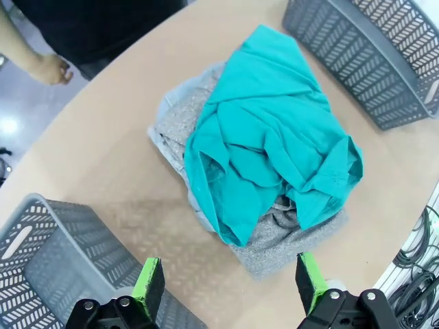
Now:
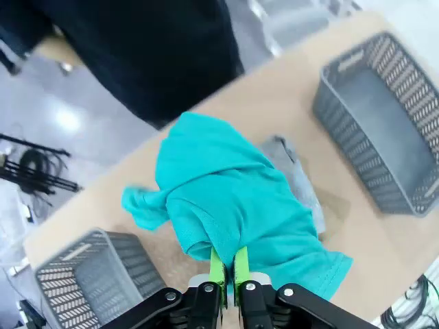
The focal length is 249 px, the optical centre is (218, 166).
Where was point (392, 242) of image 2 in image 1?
[396, 162]
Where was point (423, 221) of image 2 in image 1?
[420, 138]
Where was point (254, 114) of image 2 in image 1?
[216, 33]
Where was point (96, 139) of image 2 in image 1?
[35, 130]
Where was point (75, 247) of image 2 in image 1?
[10, 233]
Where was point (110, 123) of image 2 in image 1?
[48, 109]
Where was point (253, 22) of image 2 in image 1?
out of view
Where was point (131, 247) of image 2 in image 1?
[85, 219]
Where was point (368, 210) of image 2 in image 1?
[364, 128]
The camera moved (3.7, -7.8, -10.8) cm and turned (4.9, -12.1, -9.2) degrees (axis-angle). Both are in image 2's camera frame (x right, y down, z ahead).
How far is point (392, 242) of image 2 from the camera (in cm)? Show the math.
Match in image 1: (396, 162)
Lens distortion: too large to triangulate
Depth by eye ≈ 40.6 cm
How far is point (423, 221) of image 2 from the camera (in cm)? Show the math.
Match in image 1: (420, 138)
Lens distortion: too large to triangulate
Depth by eye ≈ 40.1 cm
